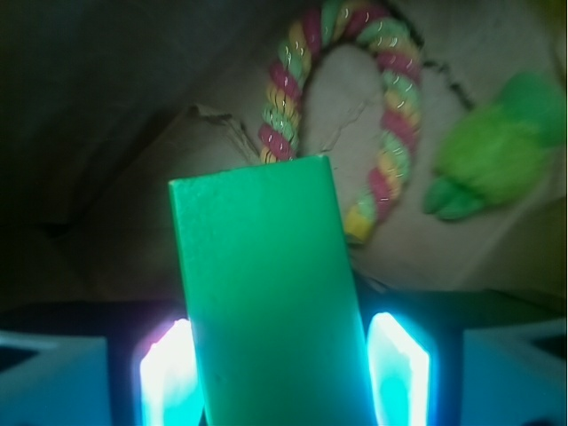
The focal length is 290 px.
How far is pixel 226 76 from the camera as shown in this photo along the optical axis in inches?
7.02

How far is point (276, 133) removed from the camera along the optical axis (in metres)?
0.17

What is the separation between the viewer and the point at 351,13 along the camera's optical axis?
164mm

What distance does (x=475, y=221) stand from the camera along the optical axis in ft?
0.53

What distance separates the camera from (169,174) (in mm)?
179

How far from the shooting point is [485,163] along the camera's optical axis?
0.15 metres

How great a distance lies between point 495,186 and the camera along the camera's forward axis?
14.9cm

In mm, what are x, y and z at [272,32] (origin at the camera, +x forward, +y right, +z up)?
(176, 1, 114)

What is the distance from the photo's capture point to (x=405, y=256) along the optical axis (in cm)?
16.9

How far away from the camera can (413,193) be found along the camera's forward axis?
0.17 metres

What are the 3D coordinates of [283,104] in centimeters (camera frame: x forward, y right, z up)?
(16.6, 0.8, 6.4)
